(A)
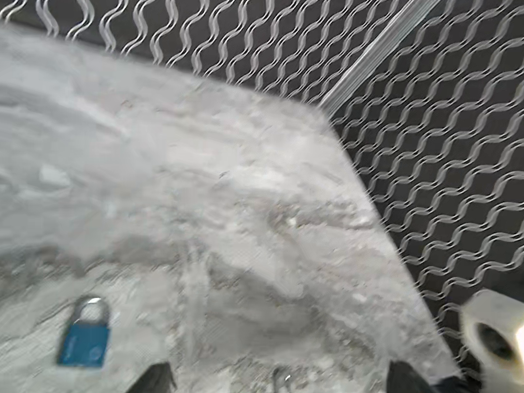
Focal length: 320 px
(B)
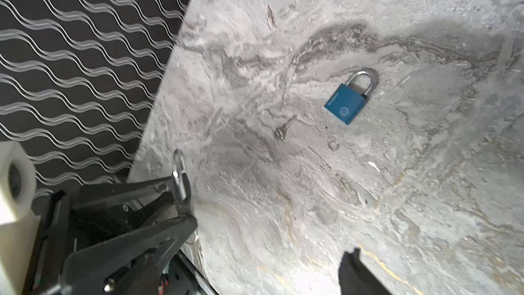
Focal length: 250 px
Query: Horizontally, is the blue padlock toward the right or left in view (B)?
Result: right
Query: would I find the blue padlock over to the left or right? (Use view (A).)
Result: left
